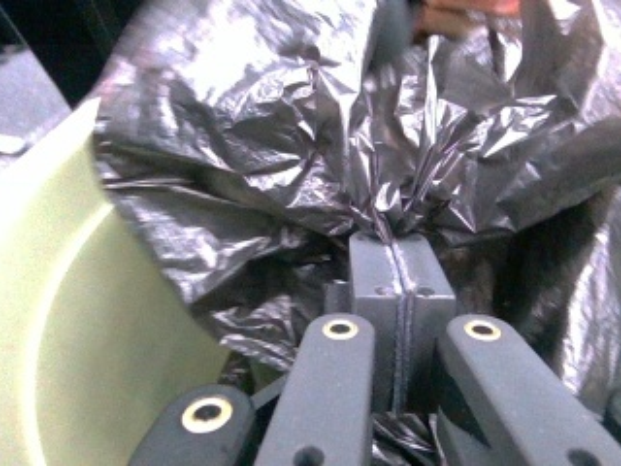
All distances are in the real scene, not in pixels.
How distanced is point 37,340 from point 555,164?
0.17 meters

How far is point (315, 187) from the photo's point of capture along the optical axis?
103 millimetres

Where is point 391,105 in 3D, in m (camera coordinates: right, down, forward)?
(0.021, -0.033, 0.109)

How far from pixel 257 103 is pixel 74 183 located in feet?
0.35

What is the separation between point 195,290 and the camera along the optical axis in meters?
0.12

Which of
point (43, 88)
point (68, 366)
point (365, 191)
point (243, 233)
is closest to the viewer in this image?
point (365, 191)

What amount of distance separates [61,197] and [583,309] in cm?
17.7

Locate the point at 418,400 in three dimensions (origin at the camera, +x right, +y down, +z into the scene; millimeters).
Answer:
(22, 34, 84)

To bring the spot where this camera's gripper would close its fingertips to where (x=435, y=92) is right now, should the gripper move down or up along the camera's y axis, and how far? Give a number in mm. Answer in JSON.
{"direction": "up", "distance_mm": 44}

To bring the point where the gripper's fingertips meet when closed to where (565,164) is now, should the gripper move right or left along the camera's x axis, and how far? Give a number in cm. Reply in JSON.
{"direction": "right", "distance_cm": 3.7}

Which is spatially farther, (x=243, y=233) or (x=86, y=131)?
(x=86, y=131)

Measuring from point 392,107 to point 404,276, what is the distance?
0.05m

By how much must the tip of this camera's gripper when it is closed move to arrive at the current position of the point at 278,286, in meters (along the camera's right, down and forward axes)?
(-0.029, 0.009, 0.017)

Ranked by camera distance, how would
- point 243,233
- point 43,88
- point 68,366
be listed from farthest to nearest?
1. point 43,88
2. point 68,366
3. point 243,233

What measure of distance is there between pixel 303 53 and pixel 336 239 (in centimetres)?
4.8

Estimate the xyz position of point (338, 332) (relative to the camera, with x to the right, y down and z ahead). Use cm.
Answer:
(0.5, 1.7, 7.2)

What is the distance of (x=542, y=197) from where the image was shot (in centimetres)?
9.2

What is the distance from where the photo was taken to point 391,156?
0.332ft

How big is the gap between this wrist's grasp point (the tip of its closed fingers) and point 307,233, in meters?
0.02

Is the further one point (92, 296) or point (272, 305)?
point (92, 296)

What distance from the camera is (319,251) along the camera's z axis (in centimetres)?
12.3

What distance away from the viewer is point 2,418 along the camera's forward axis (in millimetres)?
127

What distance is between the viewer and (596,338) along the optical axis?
91 mm

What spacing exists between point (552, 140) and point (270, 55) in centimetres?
7.1

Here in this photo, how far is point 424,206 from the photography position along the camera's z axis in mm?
96

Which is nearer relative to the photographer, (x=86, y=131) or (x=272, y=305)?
(x=272, y=305)

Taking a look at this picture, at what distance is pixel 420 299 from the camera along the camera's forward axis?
0.08 m
